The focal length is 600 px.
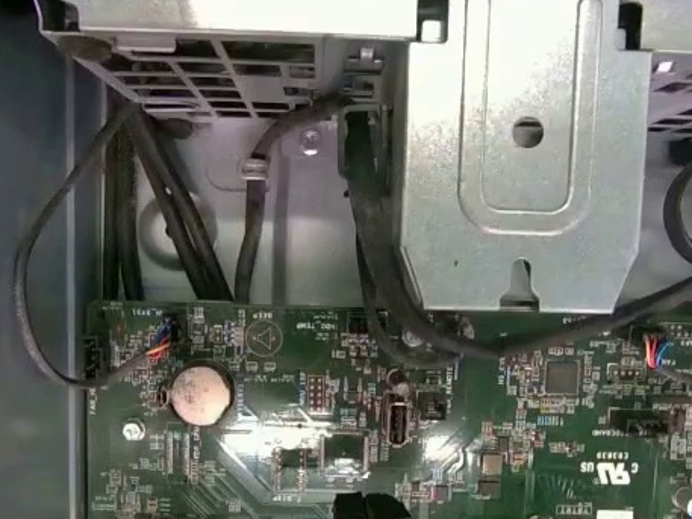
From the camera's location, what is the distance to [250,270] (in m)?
0.214

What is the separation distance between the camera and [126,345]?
7.87 inches

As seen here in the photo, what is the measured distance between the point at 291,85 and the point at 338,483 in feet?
0.433

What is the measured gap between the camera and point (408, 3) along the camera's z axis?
0.121 meters

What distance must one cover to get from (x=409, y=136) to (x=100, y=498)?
0.166 metres

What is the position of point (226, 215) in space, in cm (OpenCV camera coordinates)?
(-4.3, -1.6, 21.6)

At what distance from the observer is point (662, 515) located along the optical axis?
0.210 metres

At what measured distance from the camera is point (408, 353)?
7.93 inches

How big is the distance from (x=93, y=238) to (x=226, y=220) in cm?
4.7

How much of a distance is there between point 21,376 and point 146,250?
2.62 inches

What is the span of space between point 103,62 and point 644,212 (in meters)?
0.185

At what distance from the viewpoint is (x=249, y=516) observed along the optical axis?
20.3 cm

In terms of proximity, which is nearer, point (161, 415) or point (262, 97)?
point (262, 97)

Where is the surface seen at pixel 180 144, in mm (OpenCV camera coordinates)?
(-59, -41, 214)

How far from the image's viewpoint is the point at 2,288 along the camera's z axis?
0.150 m

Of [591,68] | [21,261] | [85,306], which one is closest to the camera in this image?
[591,68]

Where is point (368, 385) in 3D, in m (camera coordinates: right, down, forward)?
(0.008, 0.043, 0.204)

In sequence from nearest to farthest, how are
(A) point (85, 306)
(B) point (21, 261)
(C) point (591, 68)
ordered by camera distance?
(C) point (591, 68)
(B) point (21, 261)
(A) point (85, 306)

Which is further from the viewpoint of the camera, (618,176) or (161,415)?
(161,415)

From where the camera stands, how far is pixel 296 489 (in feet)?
0.669

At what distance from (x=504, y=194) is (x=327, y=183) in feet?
0.335

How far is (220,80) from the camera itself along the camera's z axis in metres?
0.158

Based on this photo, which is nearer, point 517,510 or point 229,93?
point 229,93
